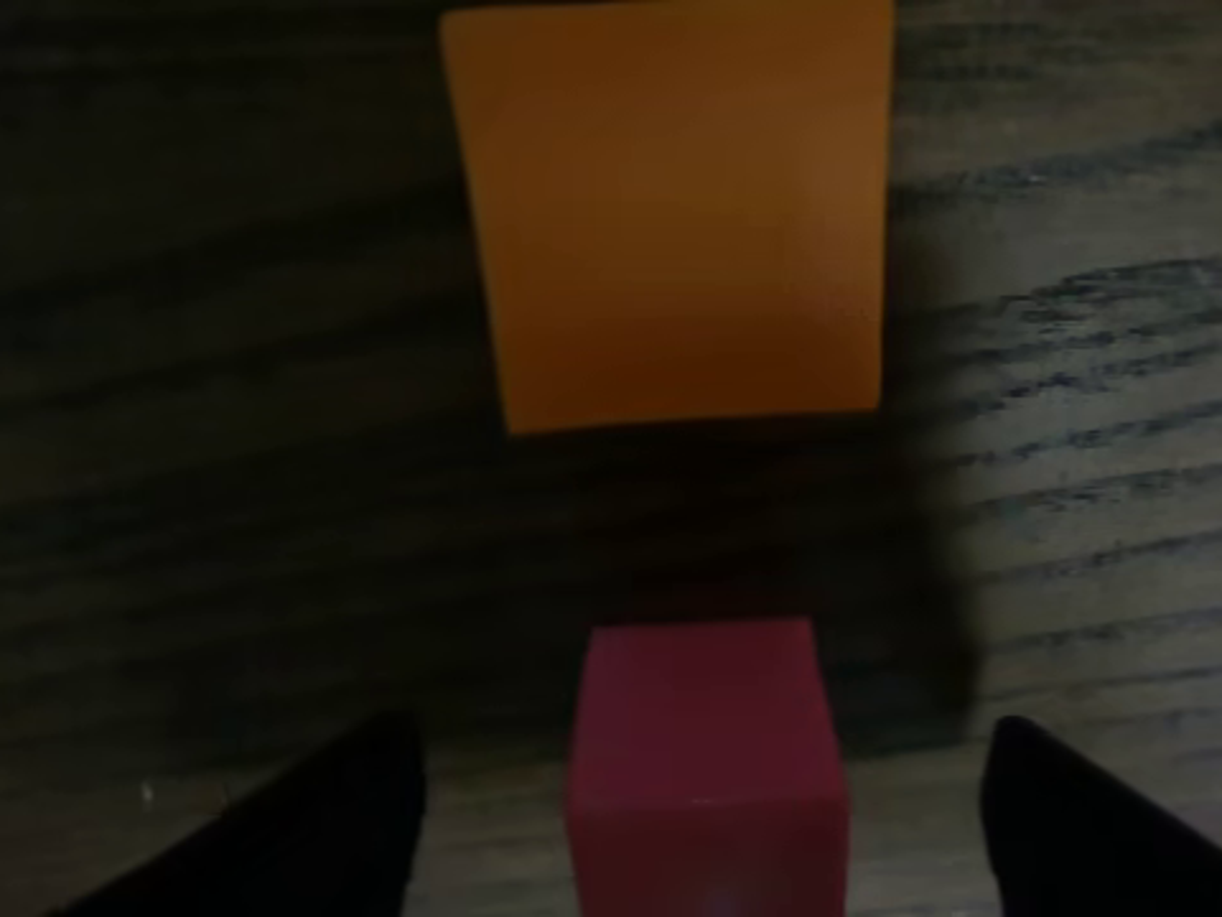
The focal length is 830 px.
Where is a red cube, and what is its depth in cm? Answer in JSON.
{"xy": [706, 813], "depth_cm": 7.0}
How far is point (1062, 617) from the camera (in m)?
0.095
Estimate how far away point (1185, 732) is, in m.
0.103
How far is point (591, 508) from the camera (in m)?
0.088
